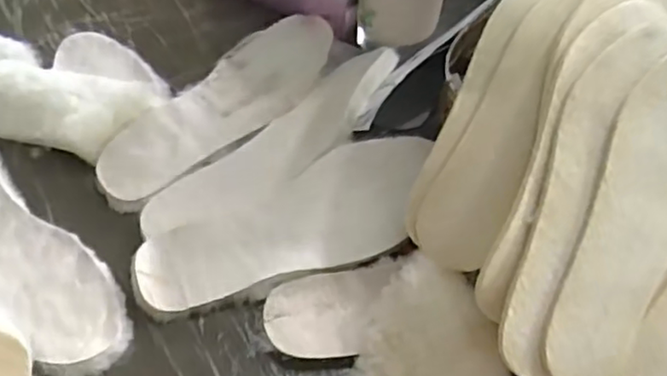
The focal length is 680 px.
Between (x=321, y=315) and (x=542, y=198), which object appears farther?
(x=321, y=315)

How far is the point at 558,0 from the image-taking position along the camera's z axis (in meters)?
0.506

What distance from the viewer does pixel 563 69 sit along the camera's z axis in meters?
0.483

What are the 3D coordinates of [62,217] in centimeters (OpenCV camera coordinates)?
(-23.9, 2.6, 58.9)

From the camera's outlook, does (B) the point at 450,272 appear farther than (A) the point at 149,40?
No

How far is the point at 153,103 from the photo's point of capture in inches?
24.45

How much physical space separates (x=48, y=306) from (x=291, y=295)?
0.190 m

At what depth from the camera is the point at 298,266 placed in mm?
550

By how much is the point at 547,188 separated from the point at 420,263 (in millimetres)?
106

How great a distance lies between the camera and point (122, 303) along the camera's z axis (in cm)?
53.5

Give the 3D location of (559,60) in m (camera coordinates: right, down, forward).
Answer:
(0.162, -0.092, 0.488)

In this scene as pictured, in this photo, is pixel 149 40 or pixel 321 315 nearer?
pixel 321 315

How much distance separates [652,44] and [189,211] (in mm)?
379

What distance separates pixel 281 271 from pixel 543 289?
204 millimetres

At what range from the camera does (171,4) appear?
0.714 metres

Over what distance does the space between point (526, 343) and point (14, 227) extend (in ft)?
1.351

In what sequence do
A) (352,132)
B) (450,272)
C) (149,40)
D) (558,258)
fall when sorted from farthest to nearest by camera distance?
(149,40) → (352,132) → (450,272) → (558,258)

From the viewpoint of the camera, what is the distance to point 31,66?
629 millimetres

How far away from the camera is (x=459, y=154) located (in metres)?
0.502

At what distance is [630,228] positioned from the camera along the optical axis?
1.528ft

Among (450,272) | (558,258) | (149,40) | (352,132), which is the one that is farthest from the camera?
(149,40)

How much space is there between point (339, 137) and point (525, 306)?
0.216 metres

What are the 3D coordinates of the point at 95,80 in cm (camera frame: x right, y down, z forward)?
(-22.7, -10.2, 63.0)
